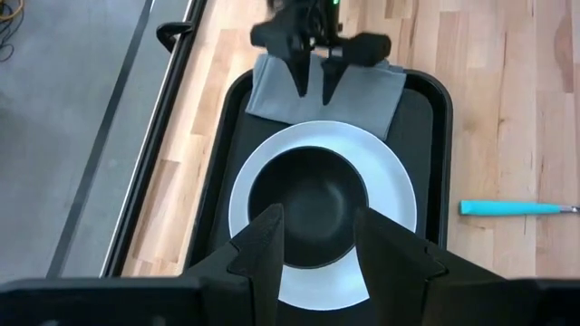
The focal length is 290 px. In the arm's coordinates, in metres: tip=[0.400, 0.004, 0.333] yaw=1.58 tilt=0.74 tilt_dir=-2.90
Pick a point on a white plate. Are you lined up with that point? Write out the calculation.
White plate: at (327, 288)
Going straight down, the gripper lands at: (349, 262)
Offset right in the image ≈ -0.031 m
Offset up in the image ≈ -0.033 m
Image right, in the arm's axes = (cos(yaw), sin(yaw)) = (cos(1.58), sin(1.58)) = (-0.009, 1.000)
Image up, in the arm's axes = (-sin(yaw), cos(yaw)) = (-1.000, -0.009)
Move = offset right · image right + offset up · image up = -0.031 · (-0.009, 1.000) + (-0.033) · (-1.000, -0.009) = (0.033, -0.031) m
Goal = tip + move = (0.400, 0.004) + (0.033, -0.031) = (0.433, -0.027) m
Distance to move = √(0.033² + (-0.031)²) = 0.045 m
Lined up (within 0.02 m)? 0.045 ≥ 0.02, so no
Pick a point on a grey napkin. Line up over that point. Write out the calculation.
Grey napkin: at (361, 107)
Going straight down, the gripper lands at: (349, 262)
Offset right in the image ≈ 0.034 m
Offset up in the image ≈ 0.221 m
Image right, in the arm's axes = (cos(yaw), sin(yaw)) = (cos(1.58), sin(1.58)) = (-0.009, 1.000)
Image up, in the arm's axes = (-sin(yaw), cos(yaw)) = (-1.000, -0.009)
Move = offset right · image right + offset up · image up = 0.034 · (-0.009, 1.000) + 0.221 · (-1.000, -0.009) = (-0.221, 0.032) m
Goal = tip + move = (0.400, 0.004) + (-0.221, 0.032) = (0.179, 0.036) m
Distance to move = √((-0.221)² + 0.032²) = 0.223 m
Lined up already (within 0.02 m)? 0.223 ≥ 0.02, so no
